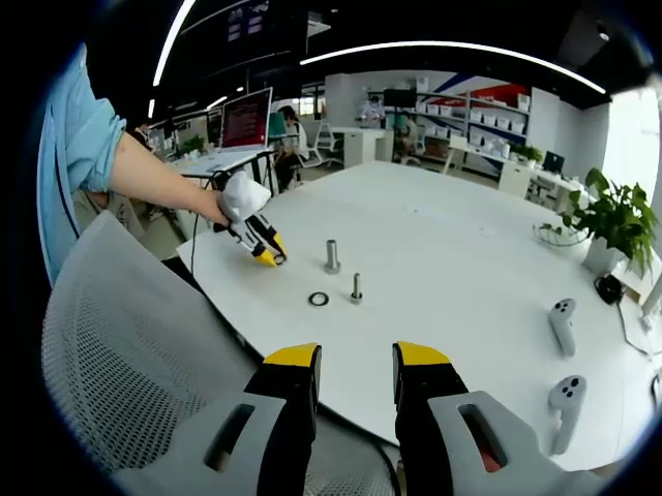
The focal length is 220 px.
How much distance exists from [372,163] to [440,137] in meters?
4.406

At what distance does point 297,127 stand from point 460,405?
275.7 cm

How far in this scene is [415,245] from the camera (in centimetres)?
50.8

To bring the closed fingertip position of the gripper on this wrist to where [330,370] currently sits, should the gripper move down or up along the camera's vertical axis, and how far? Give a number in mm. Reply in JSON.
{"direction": "down", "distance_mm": 111}

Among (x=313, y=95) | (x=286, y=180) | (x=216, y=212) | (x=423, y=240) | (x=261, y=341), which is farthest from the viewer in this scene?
(x=313, y=95)

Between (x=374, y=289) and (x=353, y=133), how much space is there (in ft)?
11.764

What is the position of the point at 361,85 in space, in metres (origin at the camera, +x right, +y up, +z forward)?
(0.338, 4.516, 4.899)

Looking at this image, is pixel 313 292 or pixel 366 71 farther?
pixel 366 71

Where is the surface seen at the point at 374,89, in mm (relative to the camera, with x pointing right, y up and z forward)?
(695, 4287, 4814)

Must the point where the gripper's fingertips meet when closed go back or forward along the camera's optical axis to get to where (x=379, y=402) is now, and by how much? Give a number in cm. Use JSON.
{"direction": "forward", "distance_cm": 9.2}

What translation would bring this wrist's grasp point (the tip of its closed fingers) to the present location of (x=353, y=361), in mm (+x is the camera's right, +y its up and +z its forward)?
(-6, -102, 144)

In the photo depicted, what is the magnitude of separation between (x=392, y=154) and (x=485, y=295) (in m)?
4.045

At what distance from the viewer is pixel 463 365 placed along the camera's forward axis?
25.1 centimetres

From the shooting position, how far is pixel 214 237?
549mm

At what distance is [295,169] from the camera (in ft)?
8.489

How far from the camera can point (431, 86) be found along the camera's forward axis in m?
4.093

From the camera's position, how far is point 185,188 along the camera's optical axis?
29.0cm

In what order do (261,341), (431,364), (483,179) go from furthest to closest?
1. (483,179)
2. (261,341)
3. (431,364)

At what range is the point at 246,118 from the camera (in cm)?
70.5

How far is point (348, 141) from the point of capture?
11.396 feet

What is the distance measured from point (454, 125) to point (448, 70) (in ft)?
5.054

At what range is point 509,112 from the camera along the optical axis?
3186mm

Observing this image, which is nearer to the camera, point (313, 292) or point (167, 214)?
point (313, 292)

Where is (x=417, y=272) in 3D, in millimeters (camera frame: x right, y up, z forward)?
(138, -52, 427)

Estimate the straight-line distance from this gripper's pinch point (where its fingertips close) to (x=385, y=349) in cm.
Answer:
18.8

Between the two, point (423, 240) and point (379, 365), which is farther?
point (423, 240)

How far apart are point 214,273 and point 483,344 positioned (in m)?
0.543
